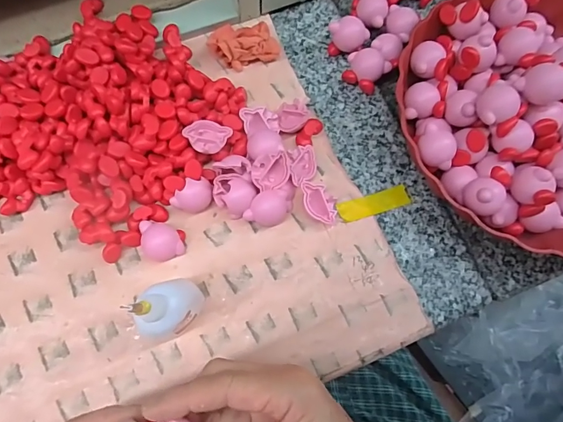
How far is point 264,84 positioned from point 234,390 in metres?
0.257

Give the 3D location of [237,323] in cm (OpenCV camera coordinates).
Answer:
(-3.3, 8.4, 30.9)

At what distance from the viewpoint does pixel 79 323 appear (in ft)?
0.999

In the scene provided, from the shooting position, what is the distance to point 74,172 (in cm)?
31.2

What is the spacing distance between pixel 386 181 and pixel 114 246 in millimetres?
225

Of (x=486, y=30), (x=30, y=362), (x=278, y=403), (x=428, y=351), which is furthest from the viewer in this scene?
(x=428, y=351)

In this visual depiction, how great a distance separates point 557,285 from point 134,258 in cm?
110.9

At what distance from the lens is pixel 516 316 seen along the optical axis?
3.307 feet

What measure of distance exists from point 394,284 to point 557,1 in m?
0.308

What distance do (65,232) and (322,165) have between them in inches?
8.37

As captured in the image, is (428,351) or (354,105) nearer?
(354,105)

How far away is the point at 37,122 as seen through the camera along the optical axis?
0.322m

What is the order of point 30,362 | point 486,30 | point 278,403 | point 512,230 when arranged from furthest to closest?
point 486,30 → point 512,230 → point 30,362 → point 278,403

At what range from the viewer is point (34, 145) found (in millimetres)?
309

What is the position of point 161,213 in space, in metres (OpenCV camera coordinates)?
(-0.094, 0.002, 0.323)

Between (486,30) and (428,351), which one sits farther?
(428,351)

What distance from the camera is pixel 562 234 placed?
34.1cm

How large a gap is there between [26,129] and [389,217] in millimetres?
293

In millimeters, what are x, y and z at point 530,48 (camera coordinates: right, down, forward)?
(205, -134, 338)

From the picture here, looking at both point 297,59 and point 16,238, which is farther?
point 297,59

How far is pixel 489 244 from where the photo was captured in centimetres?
34.5

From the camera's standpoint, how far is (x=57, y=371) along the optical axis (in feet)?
0.971

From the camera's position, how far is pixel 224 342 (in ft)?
0.998
